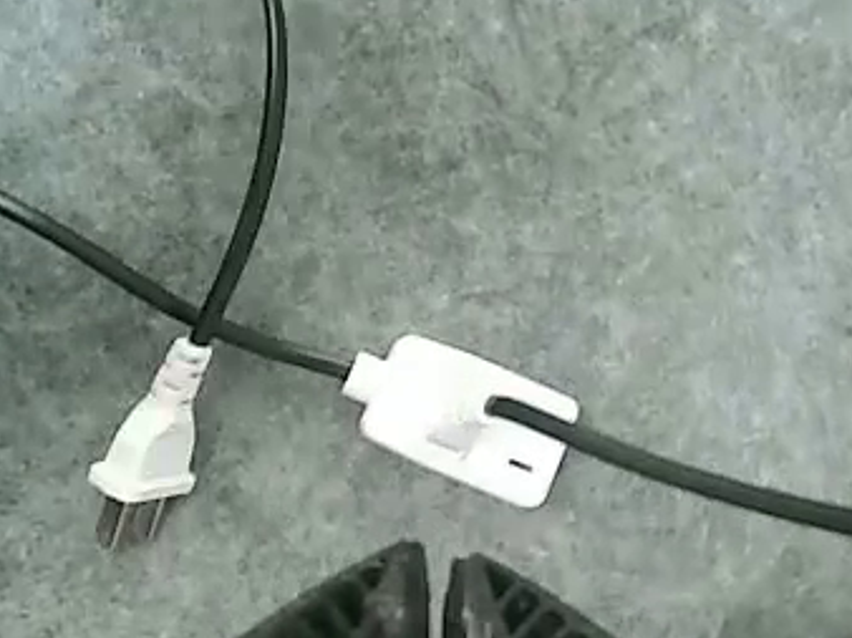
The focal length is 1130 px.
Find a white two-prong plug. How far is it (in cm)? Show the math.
Location: (142, 470)
Endpoints: (100, 540), (197, 393)
Span in pixels = sqrt((197 - 100)^2 + (540 - 393)^2) = 176 px
Physical span ≈ 4.3 cm
Distance = focal length * physical span / span in pixels = 1130 * 4.3 / 176 = 27.6 cm
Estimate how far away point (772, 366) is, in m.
0.322
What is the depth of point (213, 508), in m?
0.283
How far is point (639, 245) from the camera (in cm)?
31.2
